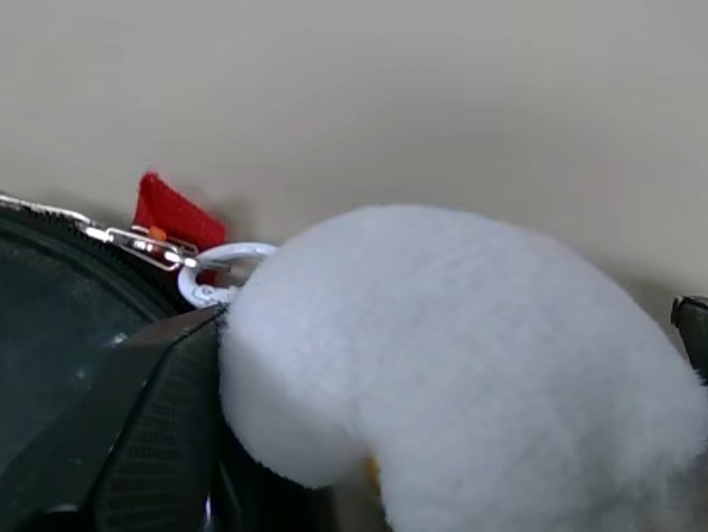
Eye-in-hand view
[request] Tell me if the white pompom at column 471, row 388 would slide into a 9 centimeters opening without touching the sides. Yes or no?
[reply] Yes
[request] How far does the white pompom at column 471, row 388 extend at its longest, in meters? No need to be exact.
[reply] 0.06 meters
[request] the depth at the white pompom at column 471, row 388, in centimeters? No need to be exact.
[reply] 7 centimeters
